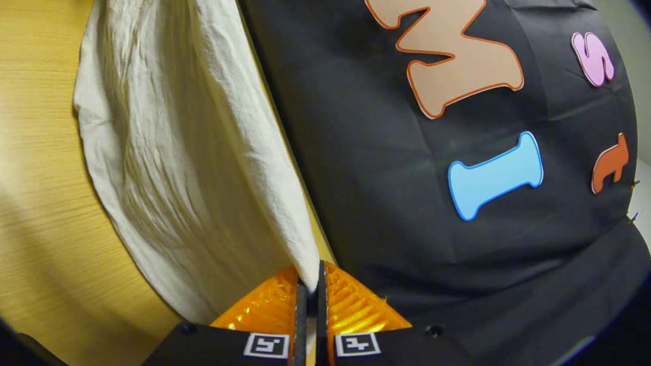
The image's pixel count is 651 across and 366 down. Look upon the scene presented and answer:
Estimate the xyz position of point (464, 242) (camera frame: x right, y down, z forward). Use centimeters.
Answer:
(38.0, 19.3, 59.8)

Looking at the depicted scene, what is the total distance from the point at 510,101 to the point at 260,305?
25.60 inches

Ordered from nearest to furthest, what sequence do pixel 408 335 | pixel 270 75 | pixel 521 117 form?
1. pixel 408 335
2. pixel 521 117
3. pixel 270 75

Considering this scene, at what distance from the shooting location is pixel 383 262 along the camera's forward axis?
2.218ft

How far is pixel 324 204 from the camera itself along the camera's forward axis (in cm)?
68.8

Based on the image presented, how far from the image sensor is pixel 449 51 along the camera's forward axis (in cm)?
44.5

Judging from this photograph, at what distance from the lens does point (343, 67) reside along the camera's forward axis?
0.54 meters

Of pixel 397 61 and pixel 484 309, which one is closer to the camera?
pixel 397 61

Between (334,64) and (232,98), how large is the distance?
518 mm

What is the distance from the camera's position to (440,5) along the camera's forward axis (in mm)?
393

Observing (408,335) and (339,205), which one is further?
(339,205)

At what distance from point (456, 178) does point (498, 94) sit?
0.25m

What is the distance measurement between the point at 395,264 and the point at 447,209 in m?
0.23

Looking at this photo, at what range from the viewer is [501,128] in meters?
0.48

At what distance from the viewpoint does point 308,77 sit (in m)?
0.57

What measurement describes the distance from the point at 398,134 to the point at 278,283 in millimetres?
517

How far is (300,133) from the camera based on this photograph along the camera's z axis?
25.22 inches

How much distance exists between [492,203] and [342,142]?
0.44m

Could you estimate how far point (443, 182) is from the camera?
0.56 metres

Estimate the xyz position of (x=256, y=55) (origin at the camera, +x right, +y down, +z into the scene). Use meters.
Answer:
(-0.197, -0.413, 0.615)

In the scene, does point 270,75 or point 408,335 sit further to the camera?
point 270,75

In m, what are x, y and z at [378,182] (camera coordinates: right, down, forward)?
(0.129, -0.001, 0.605)

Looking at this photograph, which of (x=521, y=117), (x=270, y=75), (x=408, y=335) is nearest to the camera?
(x=408, y=335)
